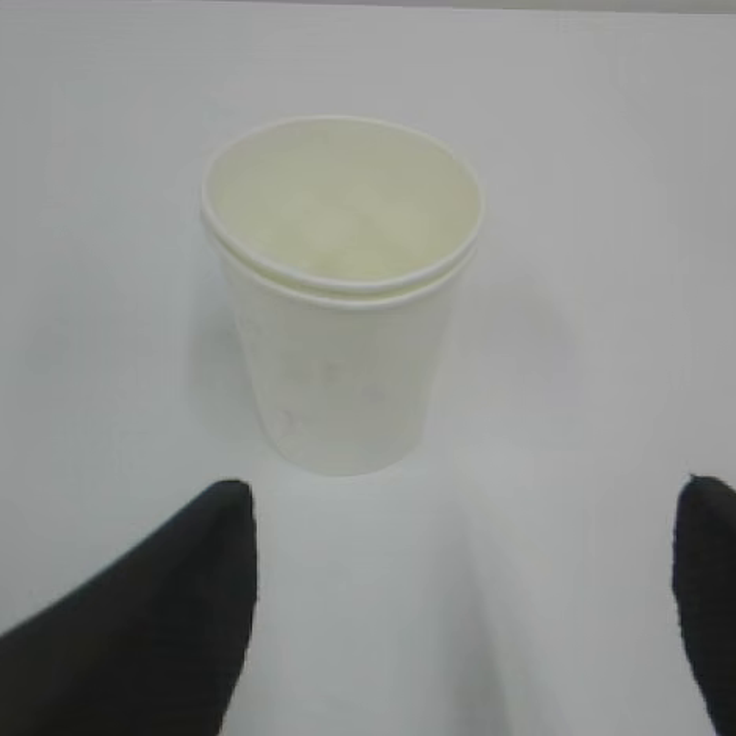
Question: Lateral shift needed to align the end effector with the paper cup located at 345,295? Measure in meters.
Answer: 0.027 meters to the left, more or less.

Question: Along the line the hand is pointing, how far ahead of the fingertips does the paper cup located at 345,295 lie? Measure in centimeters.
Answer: Estimated 6.6 centimeters.

